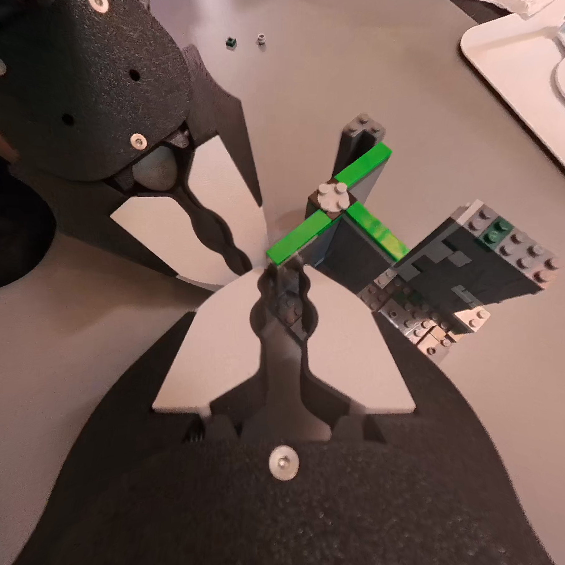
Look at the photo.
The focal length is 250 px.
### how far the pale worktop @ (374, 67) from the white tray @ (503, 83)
roughly 11.6 cm

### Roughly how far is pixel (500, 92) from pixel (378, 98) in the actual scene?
roughly 10.7 cm

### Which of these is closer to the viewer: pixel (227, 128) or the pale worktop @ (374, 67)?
pixel (227, 128)

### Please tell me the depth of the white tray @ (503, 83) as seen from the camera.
roughly 22.8 cm

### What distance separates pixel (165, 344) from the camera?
roughly 8.1 cm

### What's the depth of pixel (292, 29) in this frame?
roughly 25.8 cm

